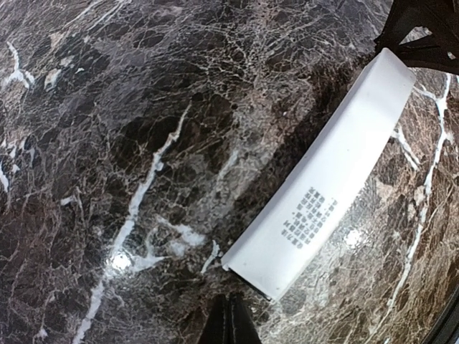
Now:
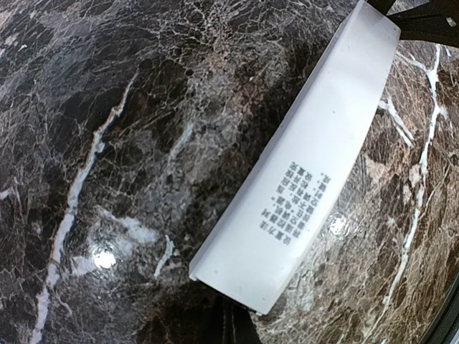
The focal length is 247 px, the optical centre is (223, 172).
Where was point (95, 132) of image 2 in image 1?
[154, 153]
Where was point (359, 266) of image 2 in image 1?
[367, 271]
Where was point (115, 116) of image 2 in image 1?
[172, 141]
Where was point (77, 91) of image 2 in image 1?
[137, 116]
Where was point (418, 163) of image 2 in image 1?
[423, 185]
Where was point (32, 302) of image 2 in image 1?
[86, 295]
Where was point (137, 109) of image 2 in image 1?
[191, 136]
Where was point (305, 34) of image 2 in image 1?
[329, 72]
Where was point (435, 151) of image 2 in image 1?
[440, 173]
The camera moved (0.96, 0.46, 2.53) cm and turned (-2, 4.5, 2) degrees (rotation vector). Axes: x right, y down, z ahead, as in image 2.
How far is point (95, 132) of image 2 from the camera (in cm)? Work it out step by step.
In image 1: (154, 153)
Lens distortion: too large to triangulate
Depth ≈ 9.6 cm
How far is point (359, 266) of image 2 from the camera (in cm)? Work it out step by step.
In image 1: (367, 271)
Lens distortion: too large to triangulate
Depth ≈ 10.4 cm
